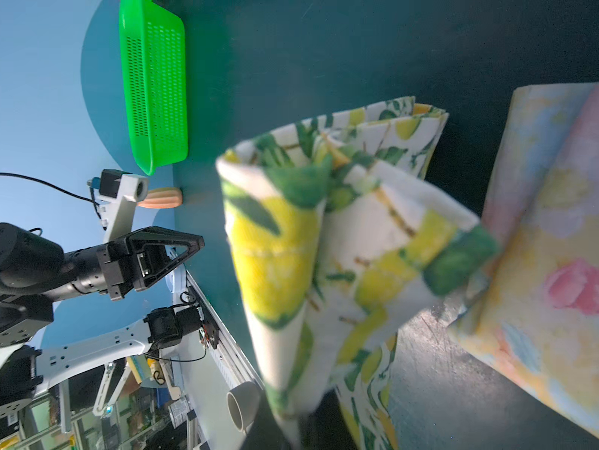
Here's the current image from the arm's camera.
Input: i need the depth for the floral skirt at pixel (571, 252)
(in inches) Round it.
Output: 5 in
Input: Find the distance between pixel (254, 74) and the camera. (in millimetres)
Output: 382 mm
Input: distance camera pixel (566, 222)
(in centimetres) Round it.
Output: 14 cm
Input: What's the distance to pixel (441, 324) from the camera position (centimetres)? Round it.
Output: 23 cm
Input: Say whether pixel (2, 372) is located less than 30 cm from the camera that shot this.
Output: No
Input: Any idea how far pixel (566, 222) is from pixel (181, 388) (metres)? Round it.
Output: 1.22 m
